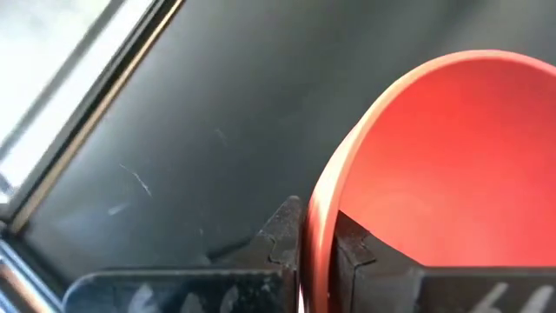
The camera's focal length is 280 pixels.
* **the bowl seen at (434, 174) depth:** 0.143 m
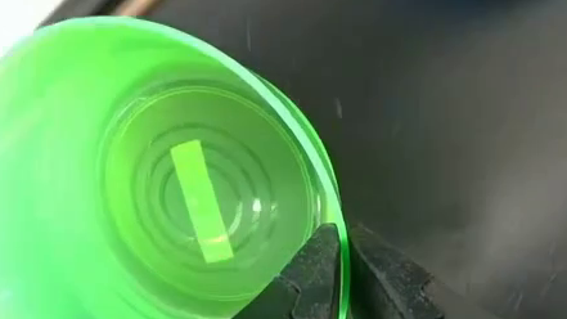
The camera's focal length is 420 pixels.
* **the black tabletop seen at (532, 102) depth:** 0.201 m
